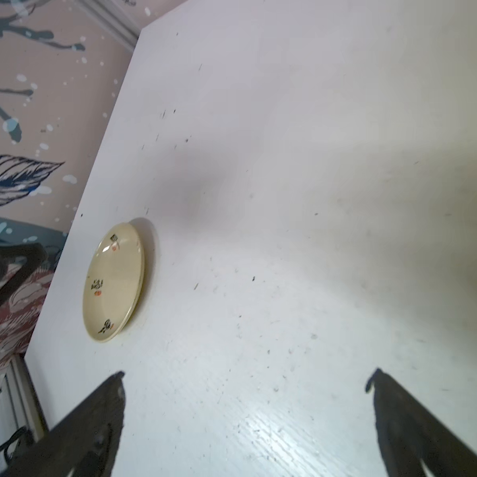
Which side of the fingers is the cream plate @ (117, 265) on, and how far over?
189 mm left
By how much should the gripper move forward to bring its tips level with the cream plate?
~269 mm
